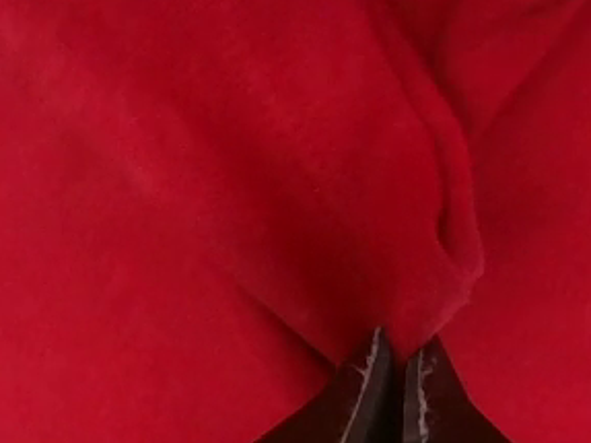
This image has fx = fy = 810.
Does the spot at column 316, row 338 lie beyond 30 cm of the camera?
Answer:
No.
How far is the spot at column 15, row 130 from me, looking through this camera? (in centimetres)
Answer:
About 18.6 cm.
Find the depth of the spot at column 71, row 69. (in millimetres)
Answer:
About 169 mm.
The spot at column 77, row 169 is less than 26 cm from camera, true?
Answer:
Yes.
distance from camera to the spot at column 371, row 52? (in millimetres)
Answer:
About 160 mm.
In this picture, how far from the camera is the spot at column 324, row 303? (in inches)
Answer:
About 6.7 in.
